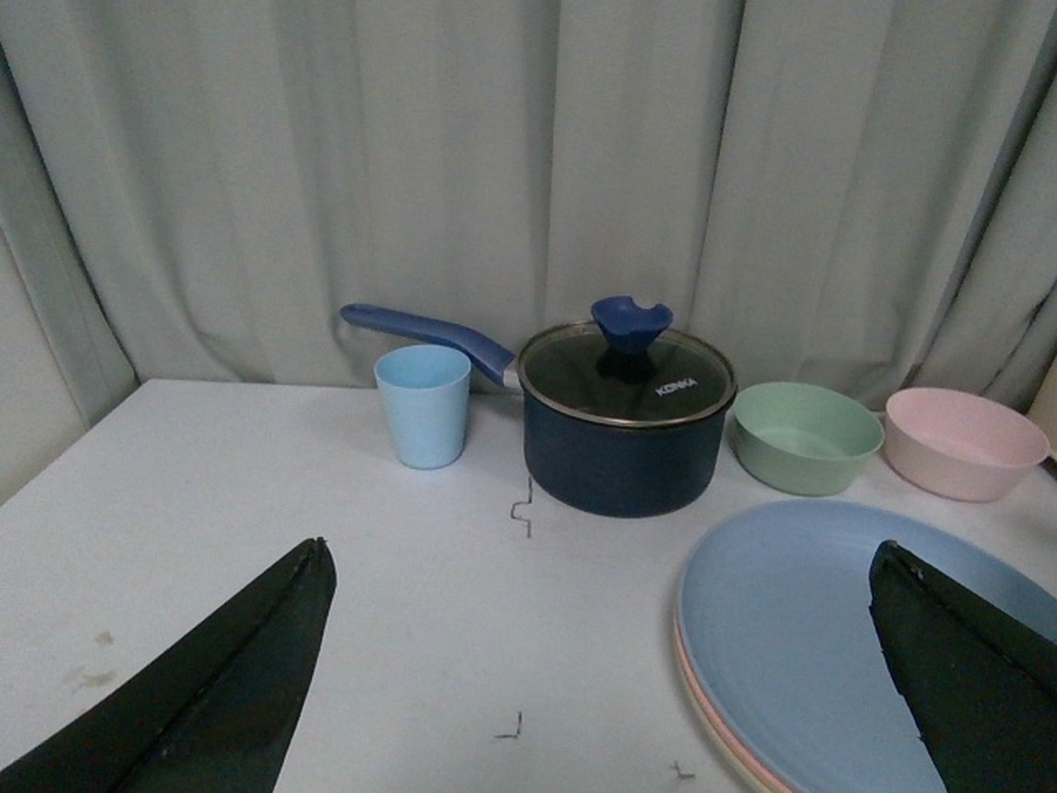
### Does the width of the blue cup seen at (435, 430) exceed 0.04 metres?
yes

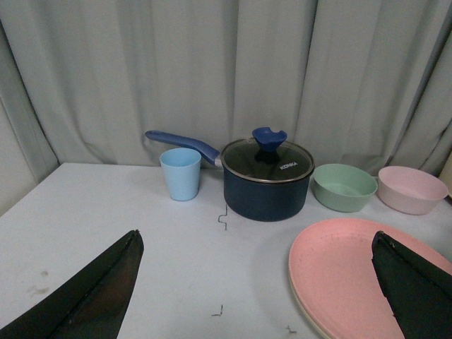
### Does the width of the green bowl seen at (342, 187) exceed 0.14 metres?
no

